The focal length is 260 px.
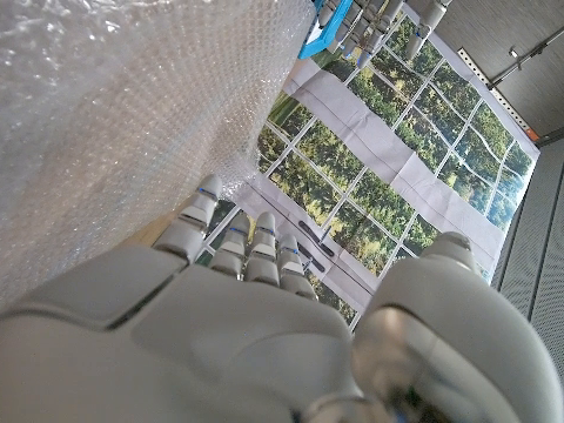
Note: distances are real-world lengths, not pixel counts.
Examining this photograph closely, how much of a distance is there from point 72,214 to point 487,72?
230.0cm

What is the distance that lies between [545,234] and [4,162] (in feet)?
6.775

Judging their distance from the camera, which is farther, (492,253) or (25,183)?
(492,253)

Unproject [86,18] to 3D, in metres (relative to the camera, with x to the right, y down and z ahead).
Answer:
(-0.094, -0.086, 0.140)

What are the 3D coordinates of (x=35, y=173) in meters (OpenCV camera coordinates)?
(-0.176, -0.025, 0.210)

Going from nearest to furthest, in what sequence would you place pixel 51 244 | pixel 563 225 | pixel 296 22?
1. pixel 51 244
2. pixel 296 22
3. pixel 563 225

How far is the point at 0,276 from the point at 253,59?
0.335m

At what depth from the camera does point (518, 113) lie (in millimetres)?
1707

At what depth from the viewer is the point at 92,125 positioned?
0.225 meters

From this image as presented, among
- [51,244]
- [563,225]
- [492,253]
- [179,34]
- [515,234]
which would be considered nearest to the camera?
[179,34]

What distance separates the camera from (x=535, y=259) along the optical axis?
1331mm

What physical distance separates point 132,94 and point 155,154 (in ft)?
0.378

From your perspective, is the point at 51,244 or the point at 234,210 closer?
the point at 51,244

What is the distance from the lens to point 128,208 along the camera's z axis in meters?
0.366

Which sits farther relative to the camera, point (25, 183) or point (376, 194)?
point (376, 194)

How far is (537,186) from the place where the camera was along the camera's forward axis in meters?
1.576

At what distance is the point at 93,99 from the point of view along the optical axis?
0.200 metres

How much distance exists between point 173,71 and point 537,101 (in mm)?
2314

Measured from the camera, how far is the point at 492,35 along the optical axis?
1.535m

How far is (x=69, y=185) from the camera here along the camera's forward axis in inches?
9.81

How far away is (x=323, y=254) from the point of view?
66.3cm

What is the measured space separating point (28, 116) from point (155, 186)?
25.2 cm

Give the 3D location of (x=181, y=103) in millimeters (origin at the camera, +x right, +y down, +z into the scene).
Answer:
(-116, -116, 325)
